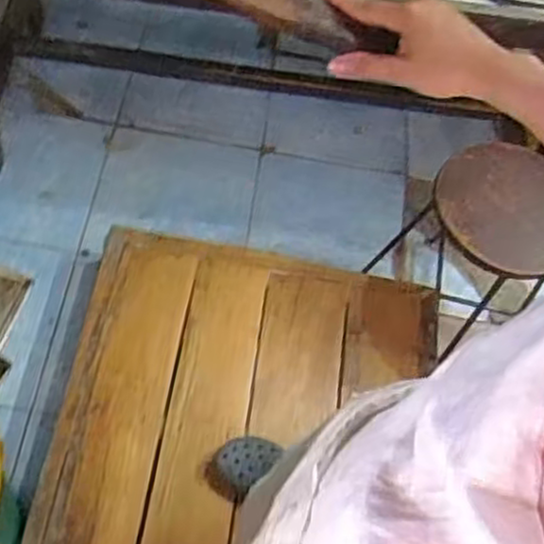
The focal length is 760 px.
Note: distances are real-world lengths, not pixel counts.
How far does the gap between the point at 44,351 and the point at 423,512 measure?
55.88 inches

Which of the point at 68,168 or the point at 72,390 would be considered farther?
the point at 68,168

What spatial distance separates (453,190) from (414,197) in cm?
63.3

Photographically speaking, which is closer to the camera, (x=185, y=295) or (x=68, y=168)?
(x=185, y=295)

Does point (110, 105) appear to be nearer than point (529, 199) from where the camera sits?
No

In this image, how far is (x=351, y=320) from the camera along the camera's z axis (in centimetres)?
166.1

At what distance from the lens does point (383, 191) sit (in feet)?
6.707

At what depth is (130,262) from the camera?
163.0 cm

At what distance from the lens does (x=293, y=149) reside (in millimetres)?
2085

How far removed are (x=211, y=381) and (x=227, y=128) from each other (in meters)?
0.770

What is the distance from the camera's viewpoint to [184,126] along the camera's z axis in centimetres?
202.7

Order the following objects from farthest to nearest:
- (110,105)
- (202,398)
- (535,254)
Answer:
(110,105) → (202,398) → (535,254)

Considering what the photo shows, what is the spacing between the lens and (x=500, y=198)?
1.427 m

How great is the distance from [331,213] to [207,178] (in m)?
0.338

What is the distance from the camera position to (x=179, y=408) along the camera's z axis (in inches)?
60.57

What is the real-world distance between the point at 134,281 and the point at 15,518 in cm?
51.1

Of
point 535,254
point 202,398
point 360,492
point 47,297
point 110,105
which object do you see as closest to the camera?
point 360,492

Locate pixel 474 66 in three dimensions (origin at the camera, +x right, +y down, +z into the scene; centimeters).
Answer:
(16.6, -16.9, 62.1)

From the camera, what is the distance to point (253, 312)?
5.396ft

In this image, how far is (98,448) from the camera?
1470 mm

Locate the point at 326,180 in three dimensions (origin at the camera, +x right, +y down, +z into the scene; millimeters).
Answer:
(146, -247, 2048)

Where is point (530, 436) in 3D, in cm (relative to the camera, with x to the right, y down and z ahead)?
(9.5, 6.0, 29.3)

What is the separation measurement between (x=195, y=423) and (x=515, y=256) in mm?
689
